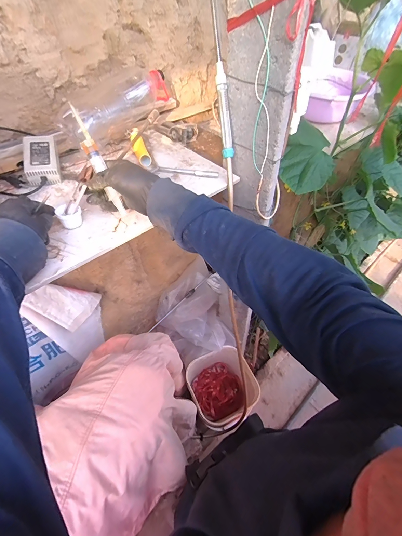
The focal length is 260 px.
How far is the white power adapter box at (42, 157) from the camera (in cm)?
52.0
